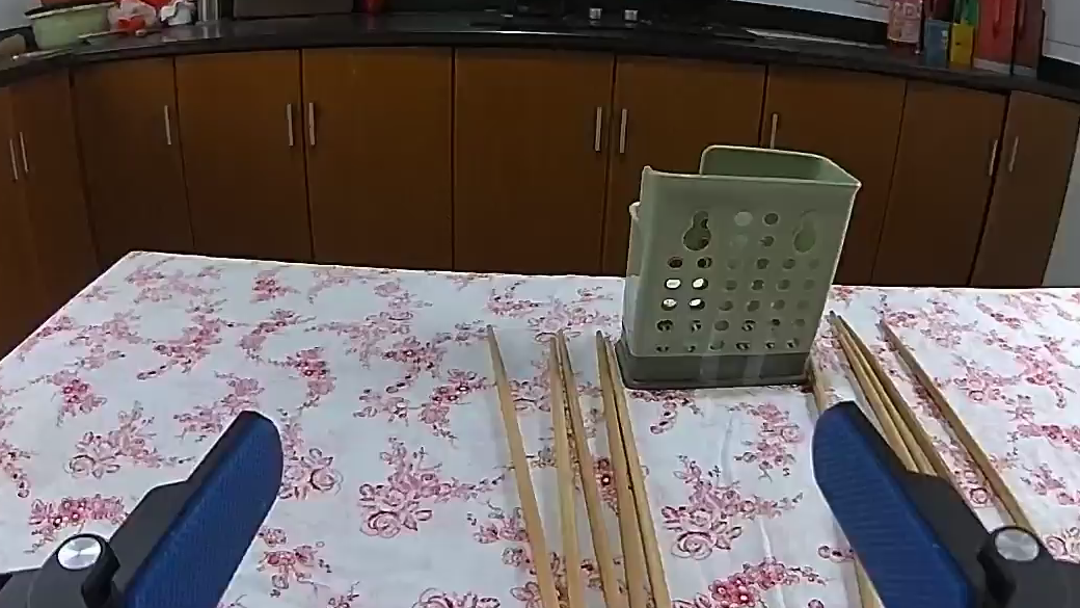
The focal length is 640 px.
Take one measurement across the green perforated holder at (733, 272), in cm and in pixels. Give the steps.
Physical size ~ 15.5 cm
Edge pixels: (721, 387), (751, 147)
Apparent size = sqrt((751 - 721)**2 + (387 - 147)**2) = 242 px
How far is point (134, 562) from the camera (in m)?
0.065
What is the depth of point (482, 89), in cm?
145.7
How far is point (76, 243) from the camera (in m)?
1.477
